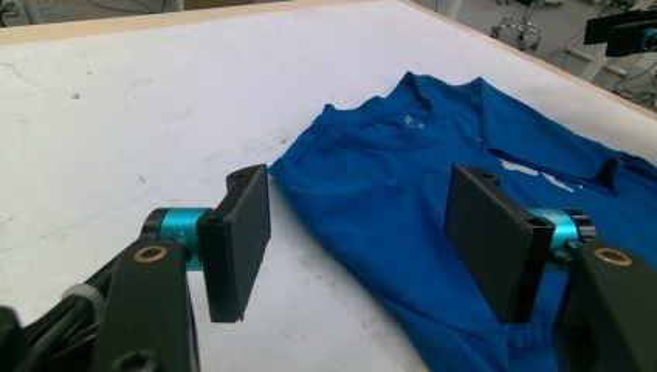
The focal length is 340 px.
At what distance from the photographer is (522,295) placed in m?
0.077

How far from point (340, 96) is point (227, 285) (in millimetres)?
254

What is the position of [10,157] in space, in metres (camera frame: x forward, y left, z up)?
(0.191, 0.182, 0.016)

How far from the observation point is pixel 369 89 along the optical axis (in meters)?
0.329

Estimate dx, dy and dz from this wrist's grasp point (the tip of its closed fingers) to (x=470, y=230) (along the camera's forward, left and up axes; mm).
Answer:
(-15, -31, -11)

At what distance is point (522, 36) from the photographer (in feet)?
8.723

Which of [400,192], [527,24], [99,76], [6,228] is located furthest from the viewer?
[527,24]

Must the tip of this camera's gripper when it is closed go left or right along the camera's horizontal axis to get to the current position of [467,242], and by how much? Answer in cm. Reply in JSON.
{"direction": "right", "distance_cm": 3.1}

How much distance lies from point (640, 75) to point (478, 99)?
129.55 inches

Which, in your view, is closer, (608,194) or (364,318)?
(364,318)

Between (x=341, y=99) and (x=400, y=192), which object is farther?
(x=341, y=99)

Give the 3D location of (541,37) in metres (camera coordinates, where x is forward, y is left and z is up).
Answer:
(2.681, -1.710, 1.191)

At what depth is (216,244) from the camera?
2.97 inches

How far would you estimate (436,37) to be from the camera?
47.8 centimetres

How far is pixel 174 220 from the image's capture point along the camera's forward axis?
8.2 cm

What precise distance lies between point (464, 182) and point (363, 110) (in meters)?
0.200

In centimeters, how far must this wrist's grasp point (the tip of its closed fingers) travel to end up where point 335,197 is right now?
8.5

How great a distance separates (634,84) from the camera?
2573mm

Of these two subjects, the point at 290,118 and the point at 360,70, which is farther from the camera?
the point at 360,70

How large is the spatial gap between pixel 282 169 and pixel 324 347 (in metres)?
0.100

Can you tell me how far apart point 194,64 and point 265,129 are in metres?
0.109

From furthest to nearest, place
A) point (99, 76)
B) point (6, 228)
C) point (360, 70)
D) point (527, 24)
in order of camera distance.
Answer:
point (527, 24)
point (360, 70)
point (99, 76)
point (6, 228)

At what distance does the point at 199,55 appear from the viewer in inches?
12.33

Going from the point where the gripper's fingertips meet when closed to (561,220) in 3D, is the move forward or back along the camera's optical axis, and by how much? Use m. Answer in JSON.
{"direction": "back", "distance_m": 0.031}

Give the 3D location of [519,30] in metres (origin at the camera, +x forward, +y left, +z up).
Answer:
(2.720, -1.557, 1.271)

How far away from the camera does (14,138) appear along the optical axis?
7.92 inches

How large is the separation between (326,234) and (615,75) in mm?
3463
